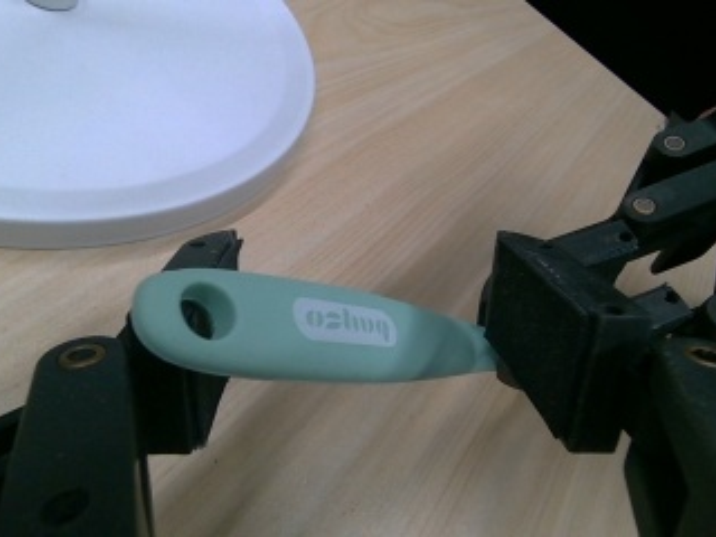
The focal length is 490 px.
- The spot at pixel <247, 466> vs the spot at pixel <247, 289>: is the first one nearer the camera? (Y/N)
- N
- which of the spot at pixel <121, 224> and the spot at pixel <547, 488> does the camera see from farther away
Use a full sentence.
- Of the spot at pixel <121, 224> and the spot at pixel <547, 488>, the camera is farther from the spot at pixel <547, 488>.
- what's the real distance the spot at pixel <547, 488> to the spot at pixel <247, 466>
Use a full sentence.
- Between the spot at pixel <547, 488> and the spot at pixel <247, 466>, the distance is 4.0in.
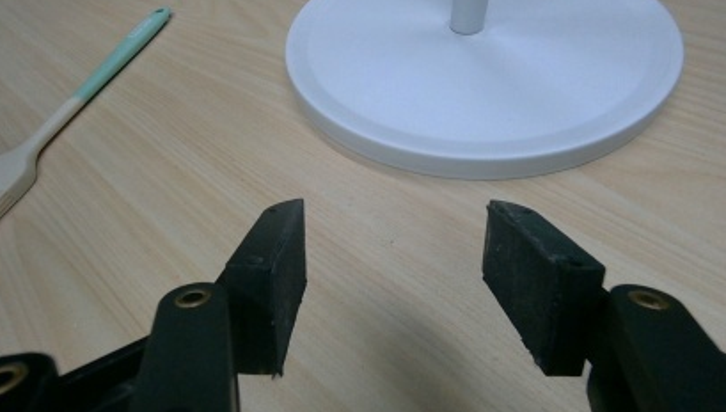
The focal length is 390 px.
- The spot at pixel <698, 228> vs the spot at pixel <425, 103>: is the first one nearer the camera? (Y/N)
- Y
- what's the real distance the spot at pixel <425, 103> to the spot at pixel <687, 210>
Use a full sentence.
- Between the spot at pixel <425, 103> and the spot at pixel <687, 210>, the distance is 4.5in.
